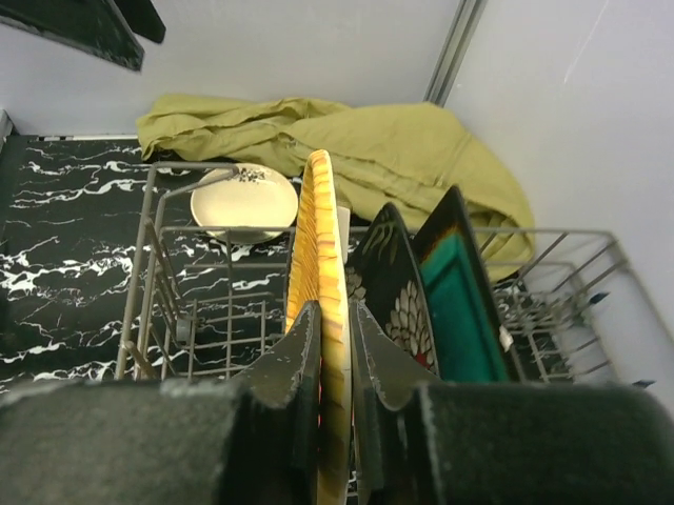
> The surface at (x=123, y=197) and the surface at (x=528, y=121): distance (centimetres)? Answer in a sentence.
distance from the surface at (x=123, y=197) to the surface at (x=528, y=121) is roughly 58.2 cm
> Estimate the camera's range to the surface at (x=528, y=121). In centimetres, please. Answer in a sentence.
The camera sees the surface at (x=528, y=121) at a depth of 57.4 cm.
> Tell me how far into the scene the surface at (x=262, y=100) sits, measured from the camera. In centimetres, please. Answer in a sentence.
The surface at (x=262, y=100) has a depth from the camera of 72.4 cm.
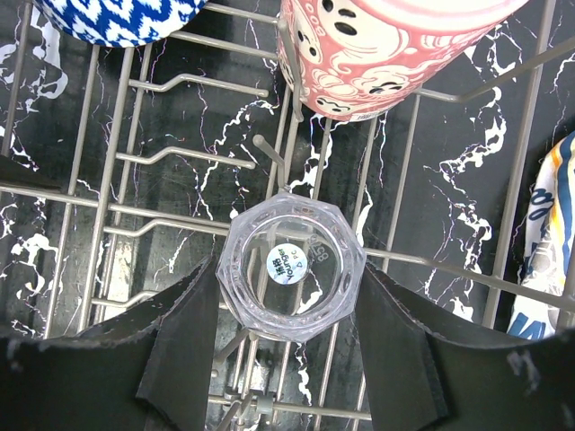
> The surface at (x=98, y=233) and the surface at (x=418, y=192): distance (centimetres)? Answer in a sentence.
distance from the surface at (x=98, y=233) to the surface at (x=418, y=192) is roughly 21.9 cm
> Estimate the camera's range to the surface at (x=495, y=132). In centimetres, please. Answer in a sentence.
The camera sees the surface at (x=495, y=132) at a depth of 27.1 cm.
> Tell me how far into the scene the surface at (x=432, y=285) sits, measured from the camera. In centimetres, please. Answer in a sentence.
The surface at (x=432, y=285) has a depth from the camera of 26.9 cm.
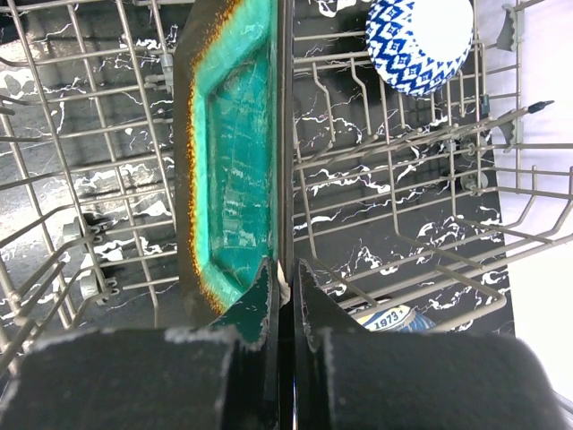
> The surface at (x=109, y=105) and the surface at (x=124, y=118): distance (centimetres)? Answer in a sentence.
distance from the surface at (x=109, y=105) to the surface at (x=124, y=118) is roughly 1.7 cm
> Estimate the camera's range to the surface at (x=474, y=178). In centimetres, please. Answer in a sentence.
The camera sees the surface at (x=474, y=178) at a depth of 46.3 cm.
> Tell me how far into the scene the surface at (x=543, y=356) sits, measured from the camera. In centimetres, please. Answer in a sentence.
The surface at (x=543, y=356) has a depth from the camera of 54.4 cm.
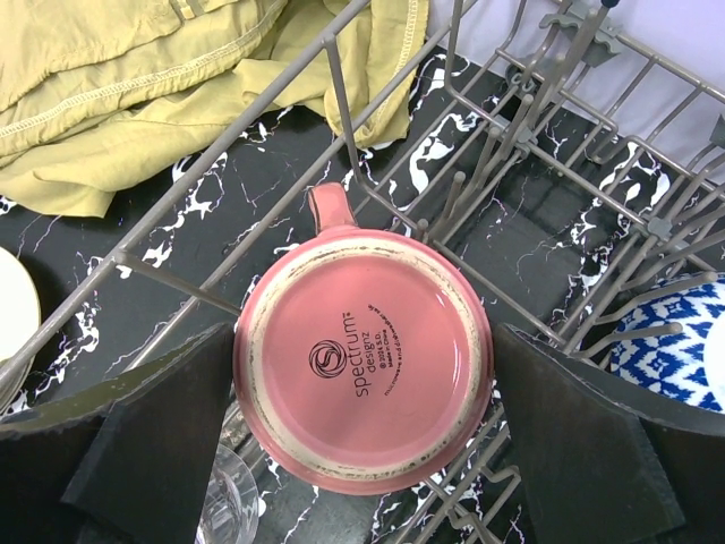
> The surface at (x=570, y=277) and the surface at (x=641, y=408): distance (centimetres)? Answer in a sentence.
distance from the surface at (x=570, y=277) to the surface at (x=641, y=408) is roughly 24.0 cm
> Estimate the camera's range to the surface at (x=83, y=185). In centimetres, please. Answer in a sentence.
The camera sees the surface at (x=83, y=185) at a depth of 31.5 cm.
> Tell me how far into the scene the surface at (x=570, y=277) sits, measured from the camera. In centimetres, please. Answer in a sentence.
The surface at (x=570, y=277) has a depth from the camera of 29.9 cm.
